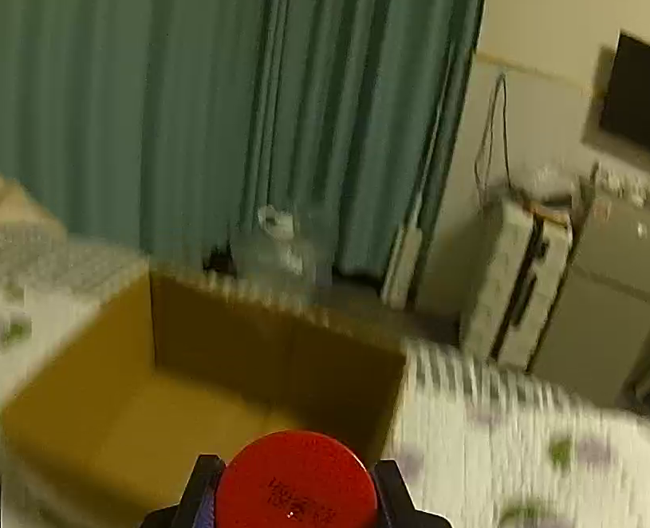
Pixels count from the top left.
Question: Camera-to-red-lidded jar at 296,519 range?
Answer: 0.09 meters

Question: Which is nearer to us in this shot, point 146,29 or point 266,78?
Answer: point 146,29

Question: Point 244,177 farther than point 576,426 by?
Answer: 1.93 meters

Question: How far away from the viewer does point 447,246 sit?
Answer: 2.17 meters

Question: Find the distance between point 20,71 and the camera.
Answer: 1.04 meters

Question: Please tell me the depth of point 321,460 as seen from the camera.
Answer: 0.09 meters

